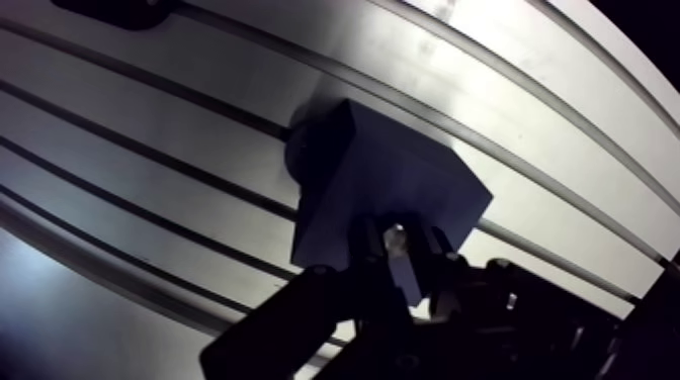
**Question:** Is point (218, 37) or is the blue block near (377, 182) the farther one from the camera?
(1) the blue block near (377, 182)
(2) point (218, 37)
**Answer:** 2

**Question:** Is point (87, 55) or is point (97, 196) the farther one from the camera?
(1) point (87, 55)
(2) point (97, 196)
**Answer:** 2

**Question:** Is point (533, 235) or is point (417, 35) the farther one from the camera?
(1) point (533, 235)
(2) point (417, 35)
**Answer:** 1

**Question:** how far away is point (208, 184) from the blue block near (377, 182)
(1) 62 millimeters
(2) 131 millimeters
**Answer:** 2

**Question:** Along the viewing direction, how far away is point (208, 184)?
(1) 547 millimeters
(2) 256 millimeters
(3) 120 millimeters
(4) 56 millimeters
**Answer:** 2

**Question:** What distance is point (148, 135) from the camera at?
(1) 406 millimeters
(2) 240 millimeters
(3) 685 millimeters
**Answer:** 2

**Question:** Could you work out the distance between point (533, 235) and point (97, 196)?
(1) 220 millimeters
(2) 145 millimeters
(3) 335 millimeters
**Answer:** 3

